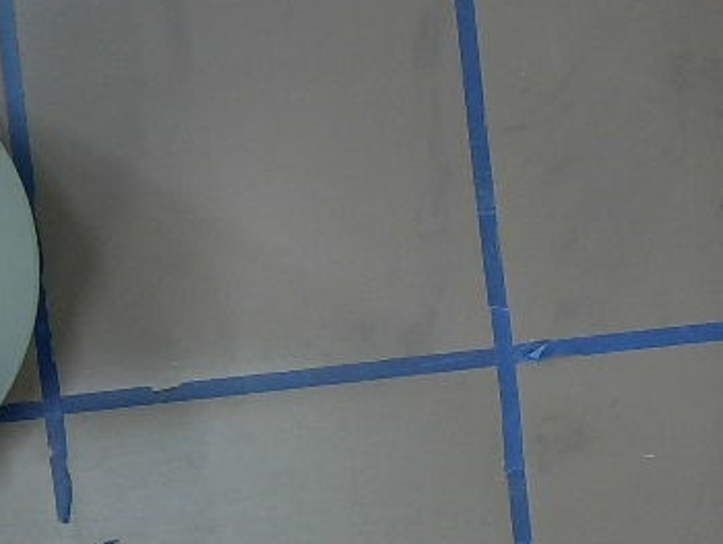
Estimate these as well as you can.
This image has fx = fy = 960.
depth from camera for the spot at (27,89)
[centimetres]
~53.0 centimetres
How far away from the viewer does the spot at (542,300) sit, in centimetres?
~50.1 centimetres
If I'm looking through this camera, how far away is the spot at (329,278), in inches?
~20.2 inches
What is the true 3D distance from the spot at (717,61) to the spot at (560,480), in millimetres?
~236 millimetres
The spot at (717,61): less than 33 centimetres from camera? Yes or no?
No
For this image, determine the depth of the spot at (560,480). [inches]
~19.7 inches
